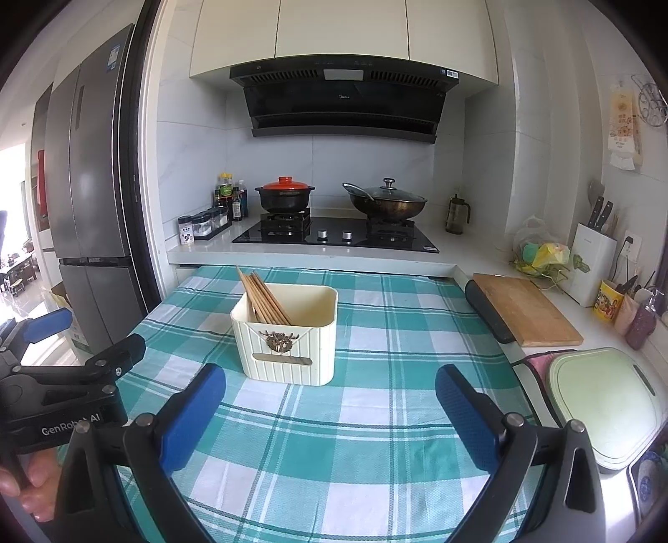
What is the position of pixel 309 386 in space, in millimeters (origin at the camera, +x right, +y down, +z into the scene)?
(-32, 163, 404)

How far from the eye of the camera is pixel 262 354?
1.252 ft

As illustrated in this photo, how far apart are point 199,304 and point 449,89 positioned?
1.19 metres

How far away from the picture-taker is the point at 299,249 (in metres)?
0.81

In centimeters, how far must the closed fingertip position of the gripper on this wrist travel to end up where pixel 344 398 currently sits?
29.0

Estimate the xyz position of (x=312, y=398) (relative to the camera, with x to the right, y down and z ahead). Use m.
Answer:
(-0.027, 0.175, 0.382)

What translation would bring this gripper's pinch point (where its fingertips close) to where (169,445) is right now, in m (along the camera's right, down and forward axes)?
(-0.054, 0.015, -0.069)

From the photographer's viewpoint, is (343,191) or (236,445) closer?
(236,445)

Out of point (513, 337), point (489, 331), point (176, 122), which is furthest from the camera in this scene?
point (176, 122)

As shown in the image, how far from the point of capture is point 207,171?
3.337ft

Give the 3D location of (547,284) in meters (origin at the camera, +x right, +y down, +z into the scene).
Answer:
(0.723, -0.015, 0.623)

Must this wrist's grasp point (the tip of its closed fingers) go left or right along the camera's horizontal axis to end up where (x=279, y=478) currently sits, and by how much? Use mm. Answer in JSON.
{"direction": "left", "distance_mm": 65}

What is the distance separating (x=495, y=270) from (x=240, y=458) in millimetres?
854

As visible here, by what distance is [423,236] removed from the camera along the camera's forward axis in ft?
3.31

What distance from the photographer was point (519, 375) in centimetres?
36.5

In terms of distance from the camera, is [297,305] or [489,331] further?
[489,331]

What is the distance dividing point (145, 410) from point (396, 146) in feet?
4.45

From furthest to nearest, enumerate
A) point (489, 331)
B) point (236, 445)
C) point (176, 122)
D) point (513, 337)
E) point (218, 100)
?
point (218, 100), point (176, 122), point (489, 331), point (513, 337), point (236, 445)

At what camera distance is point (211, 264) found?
2.692 ft

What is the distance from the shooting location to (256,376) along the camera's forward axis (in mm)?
405

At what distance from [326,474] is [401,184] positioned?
1.24 meters

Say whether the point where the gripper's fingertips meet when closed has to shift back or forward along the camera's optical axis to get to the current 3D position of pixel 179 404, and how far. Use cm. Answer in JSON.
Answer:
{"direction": "back", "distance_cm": 5.1}

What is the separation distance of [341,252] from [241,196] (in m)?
0.70

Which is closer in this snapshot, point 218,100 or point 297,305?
point 297,305

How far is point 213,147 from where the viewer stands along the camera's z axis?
101.9 centimetres

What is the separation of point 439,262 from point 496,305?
28.2 cm

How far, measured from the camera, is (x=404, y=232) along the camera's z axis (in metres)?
0.95
